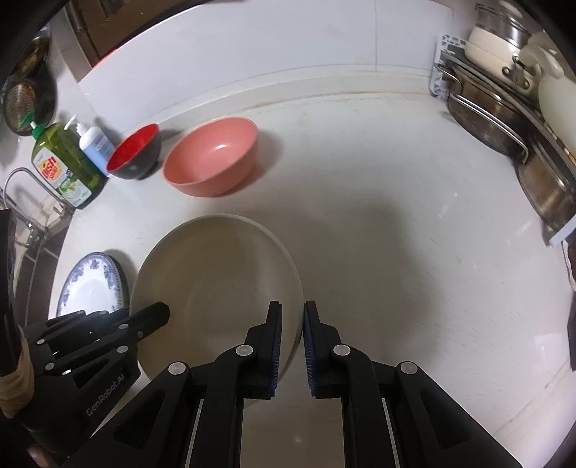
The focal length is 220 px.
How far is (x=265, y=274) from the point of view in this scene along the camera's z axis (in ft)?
0.51

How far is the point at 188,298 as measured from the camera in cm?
15.5

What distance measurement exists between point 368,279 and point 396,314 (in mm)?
39

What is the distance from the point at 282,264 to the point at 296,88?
347 mm

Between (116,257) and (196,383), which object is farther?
(116,257)

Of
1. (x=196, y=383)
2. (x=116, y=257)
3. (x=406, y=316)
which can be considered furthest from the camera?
(x=116, y=257)

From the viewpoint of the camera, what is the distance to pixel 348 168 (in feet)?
0.80

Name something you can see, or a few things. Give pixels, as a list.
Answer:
- rack (440, 66)
- green dish soap bottle (65, 165)

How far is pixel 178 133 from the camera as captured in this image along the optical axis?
35.4cm

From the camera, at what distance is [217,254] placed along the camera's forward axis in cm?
15.5

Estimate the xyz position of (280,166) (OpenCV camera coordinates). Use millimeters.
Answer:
(-14, -99, 259)

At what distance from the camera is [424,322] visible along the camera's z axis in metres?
0.16

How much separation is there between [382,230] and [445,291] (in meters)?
0.09

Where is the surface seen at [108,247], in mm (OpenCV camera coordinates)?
(-278, -1, 253)

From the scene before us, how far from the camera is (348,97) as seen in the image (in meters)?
0.32

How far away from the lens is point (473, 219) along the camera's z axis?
0.618 ft

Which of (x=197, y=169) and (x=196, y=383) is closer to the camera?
(x=196, y=383)

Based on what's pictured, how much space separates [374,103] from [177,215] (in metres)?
0.36
